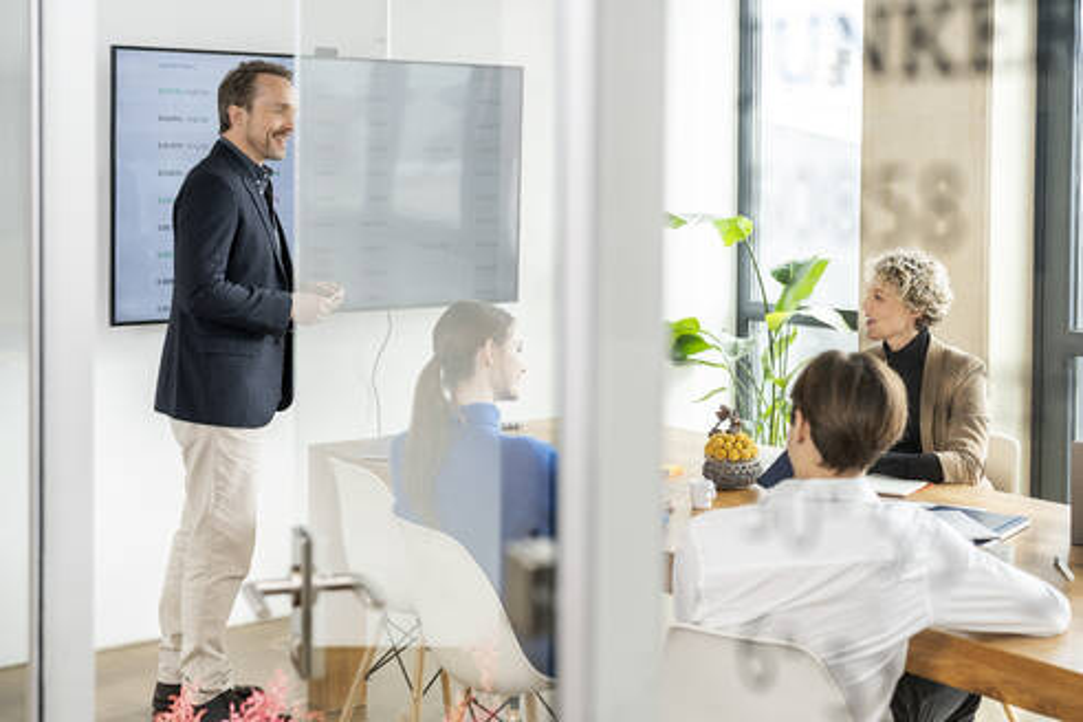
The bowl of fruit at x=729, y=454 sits 183.5 in from the camera.
